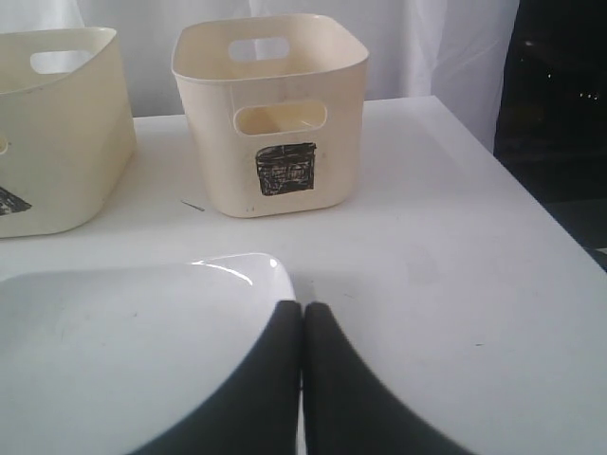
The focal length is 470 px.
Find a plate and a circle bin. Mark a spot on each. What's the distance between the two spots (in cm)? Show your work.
Plate: pixel (112, 353), depth ≈ 33.1 cm
Circle bin: pixel (275, 122), depth ≈ 61.2 cm
Offset across the image ≈ 23.4 cm
Depth offset = 61.2 − 33.1 = 28.1 cm
Distance = √(offset across the image² + depth offset²) = √(23.4² + 28.1²) = 36.6 cm
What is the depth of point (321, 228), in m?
0.44
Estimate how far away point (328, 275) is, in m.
0.39
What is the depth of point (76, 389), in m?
0.31
